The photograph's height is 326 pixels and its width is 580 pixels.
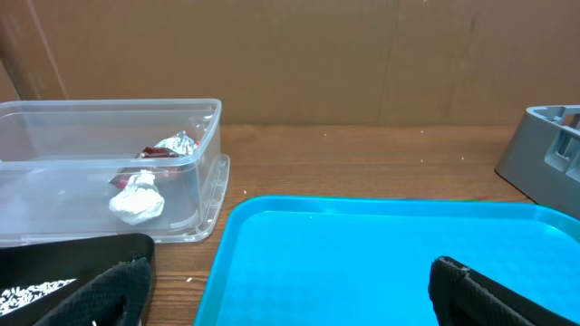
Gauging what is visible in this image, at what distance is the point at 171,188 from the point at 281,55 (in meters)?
0.35

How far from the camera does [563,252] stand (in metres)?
0.32

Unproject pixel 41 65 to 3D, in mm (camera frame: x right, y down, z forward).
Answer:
(-476, -188, 556)

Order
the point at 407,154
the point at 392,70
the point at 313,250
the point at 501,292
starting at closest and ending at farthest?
the point at 501,292 → the point at 313,250 → the point at 407,154 → the point at 392,70

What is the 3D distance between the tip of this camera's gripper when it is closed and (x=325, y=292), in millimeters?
198

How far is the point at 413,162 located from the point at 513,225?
167 millimetres

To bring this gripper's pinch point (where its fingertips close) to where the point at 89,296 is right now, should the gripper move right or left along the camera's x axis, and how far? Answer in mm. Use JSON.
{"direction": "left", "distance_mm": 46}

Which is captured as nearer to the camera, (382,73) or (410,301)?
(410,301)

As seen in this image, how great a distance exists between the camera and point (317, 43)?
0.54 m

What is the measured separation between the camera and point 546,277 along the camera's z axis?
28.7 cm

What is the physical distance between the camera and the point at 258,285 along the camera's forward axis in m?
0.28

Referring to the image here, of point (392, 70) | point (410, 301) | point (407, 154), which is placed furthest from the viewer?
point (392, 70)

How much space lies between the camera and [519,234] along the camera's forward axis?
1.108 feet

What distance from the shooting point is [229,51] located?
1.782 ft

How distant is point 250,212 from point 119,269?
27.9 centimetres

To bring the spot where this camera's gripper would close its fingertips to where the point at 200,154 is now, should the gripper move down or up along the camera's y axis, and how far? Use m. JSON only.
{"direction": "up", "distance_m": 0.043}

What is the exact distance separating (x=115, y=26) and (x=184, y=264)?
0.46 meters

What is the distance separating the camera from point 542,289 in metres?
0.28

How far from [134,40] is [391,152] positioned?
19.88 inches

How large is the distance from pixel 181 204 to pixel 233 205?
82 mm

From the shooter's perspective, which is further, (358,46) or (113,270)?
(358,46)

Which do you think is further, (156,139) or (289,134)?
(289,134)

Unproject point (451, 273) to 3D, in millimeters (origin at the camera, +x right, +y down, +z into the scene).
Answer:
(46, 31, 84)

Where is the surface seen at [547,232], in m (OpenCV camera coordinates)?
(0.301, 0.080, 0.341)

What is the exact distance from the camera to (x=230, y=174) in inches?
17.56

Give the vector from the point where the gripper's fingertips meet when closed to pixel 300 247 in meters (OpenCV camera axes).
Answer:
(0.011, 0.057, 0.222)

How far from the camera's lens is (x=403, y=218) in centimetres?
35.8
